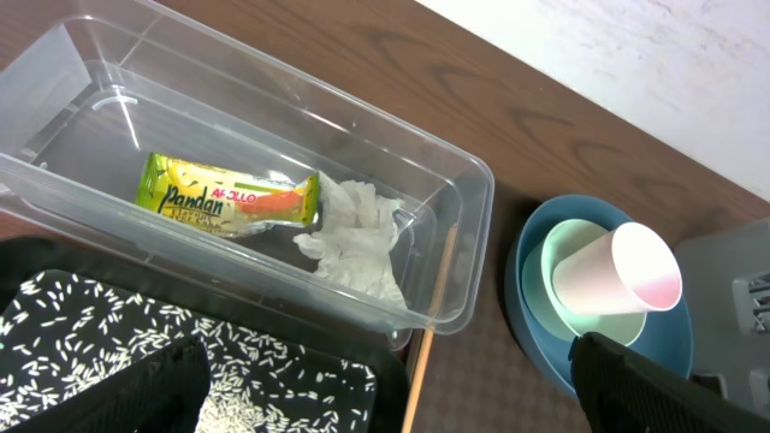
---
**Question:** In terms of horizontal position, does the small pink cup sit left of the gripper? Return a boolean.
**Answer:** false

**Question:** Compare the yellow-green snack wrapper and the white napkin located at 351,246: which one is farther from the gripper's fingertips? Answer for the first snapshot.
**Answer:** the yellow-green snack wrapper

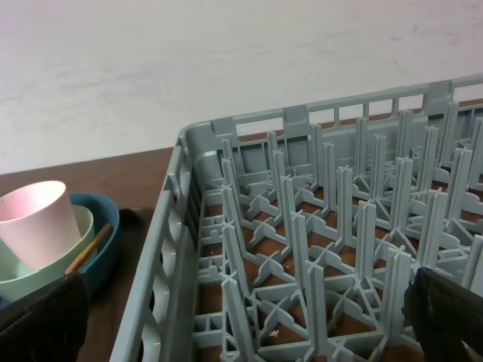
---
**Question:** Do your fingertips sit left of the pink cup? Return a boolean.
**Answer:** false

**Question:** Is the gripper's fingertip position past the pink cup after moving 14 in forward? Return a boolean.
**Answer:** true

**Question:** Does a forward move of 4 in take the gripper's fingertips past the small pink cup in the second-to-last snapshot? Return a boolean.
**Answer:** false

